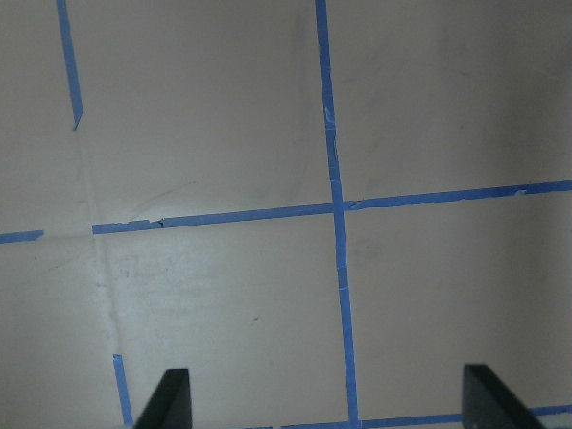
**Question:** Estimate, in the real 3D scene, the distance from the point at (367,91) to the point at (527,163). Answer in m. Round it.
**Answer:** 0.17m.

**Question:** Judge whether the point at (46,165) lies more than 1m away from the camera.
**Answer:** No.

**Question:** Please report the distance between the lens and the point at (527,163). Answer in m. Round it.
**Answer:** 0.43m.

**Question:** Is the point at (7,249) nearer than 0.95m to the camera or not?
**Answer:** Yes.

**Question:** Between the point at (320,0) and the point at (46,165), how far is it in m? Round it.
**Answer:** 0.31m.

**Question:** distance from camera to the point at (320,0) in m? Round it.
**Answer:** 0.41m.

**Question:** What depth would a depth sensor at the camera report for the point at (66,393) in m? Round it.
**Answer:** 0.49m.

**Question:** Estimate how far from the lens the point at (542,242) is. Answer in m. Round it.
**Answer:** 0.44m.

